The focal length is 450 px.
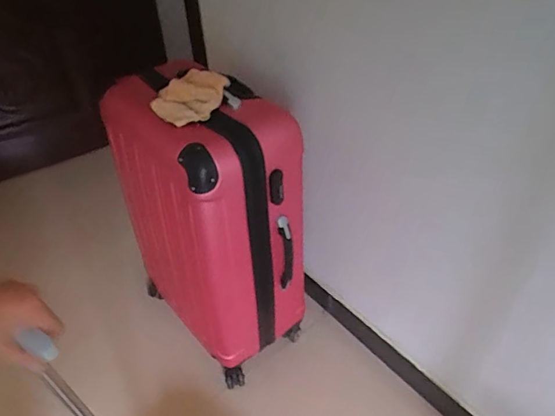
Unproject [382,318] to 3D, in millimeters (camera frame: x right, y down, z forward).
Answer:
(276, 292, 1196)

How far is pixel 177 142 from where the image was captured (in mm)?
844

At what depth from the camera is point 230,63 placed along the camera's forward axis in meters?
1.208

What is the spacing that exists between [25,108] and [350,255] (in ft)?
5.193

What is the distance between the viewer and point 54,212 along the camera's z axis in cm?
219.2

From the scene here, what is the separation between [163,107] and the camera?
0.886 m

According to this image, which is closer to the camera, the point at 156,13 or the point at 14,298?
the point at 14,298

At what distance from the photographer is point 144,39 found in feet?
5.476

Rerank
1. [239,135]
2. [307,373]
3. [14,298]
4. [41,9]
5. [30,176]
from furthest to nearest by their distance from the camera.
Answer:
[30,176]
[41,9]
[307,373]
[239,135]
[14,298]

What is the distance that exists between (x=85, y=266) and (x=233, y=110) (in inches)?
63.56

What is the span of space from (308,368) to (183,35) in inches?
42.16

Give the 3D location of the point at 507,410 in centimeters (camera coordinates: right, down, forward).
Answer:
(49.6, 43.7, 97.8)

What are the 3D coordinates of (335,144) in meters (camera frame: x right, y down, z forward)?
(0.115, -0.126, 0.894)

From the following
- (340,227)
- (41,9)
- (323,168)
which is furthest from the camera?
(41,9)

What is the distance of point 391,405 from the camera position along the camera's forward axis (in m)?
1.179

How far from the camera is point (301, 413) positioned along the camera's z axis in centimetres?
124.3

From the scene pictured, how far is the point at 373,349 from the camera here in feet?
4.097

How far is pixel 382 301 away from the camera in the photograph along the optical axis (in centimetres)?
117.4

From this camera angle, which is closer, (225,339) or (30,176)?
(225,339)

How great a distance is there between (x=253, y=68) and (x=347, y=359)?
2.710 feet

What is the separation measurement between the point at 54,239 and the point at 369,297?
1646mm

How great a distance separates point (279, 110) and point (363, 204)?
0.282 meters

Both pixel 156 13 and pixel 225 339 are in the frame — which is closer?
pixel 225 339
